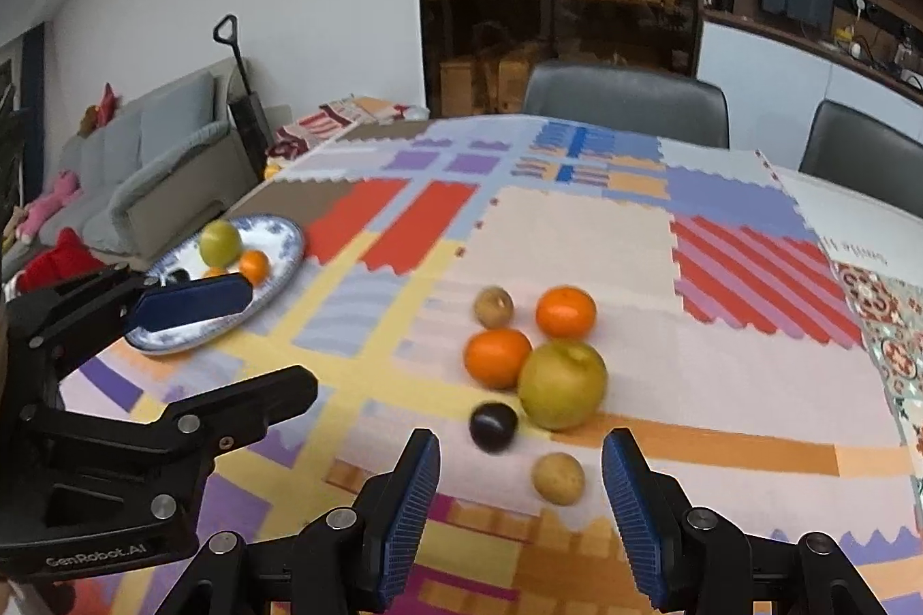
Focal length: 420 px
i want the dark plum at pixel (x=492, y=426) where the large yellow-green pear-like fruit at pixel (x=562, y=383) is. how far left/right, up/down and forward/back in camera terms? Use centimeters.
right 3.5 centimetres, up 2.4 centimetres, back 0.7 centimetres
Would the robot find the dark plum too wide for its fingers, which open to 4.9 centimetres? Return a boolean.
false
